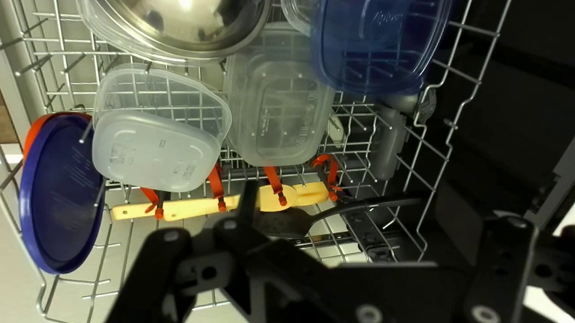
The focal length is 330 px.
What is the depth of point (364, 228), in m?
0.573
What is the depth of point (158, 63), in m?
0.370
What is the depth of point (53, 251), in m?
0.360
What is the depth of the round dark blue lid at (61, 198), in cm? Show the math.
True size ≈ 18.3 cm
Edges: (61, 112), (61, 274)
Apparent size = 274 - 112 = 162 px
Depth = focal length · true size / apparent size = 330 · 18.3 / 162 = 37.3 cm
